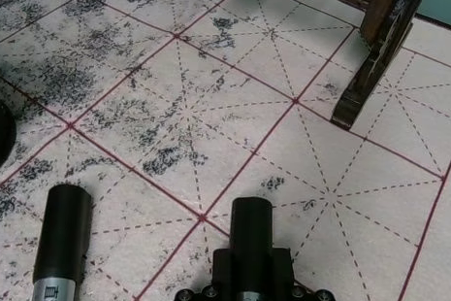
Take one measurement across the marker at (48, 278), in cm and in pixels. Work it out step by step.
Real size ~ 1.9 cm
Endpoints: (33, 276), (78, 284)
Apparent size = sqrt((78 - 33)**2 + (284 - 276)**2) = 46 px
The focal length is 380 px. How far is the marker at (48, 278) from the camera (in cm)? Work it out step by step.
Depth = focal length * real size / apparent size = 380 * 1.9 / 46 = 15.7 cm
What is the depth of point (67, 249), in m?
0.169
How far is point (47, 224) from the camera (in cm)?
17.5
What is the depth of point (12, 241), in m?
0.185
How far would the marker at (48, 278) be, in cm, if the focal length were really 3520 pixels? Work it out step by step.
Depth = focal length * real size / apparent size = 3520 * 1.9 / 46 = 145.4 cm
